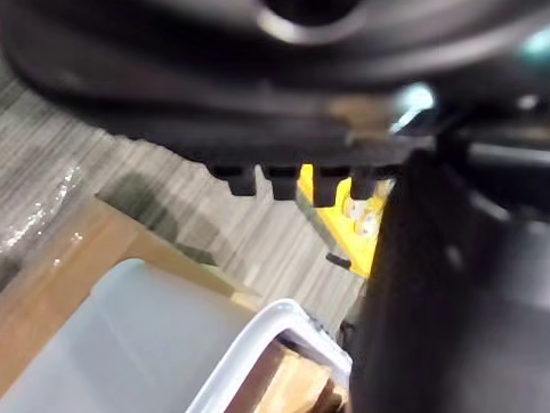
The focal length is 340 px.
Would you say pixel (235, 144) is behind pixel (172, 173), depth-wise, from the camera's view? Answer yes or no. No
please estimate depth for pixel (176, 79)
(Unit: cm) 4.9 centimeters
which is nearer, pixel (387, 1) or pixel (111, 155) Pixel (387, 1)
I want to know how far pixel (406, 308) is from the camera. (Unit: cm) 5.5 centimeters
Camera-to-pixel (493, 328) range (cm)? 4.4 centimeters
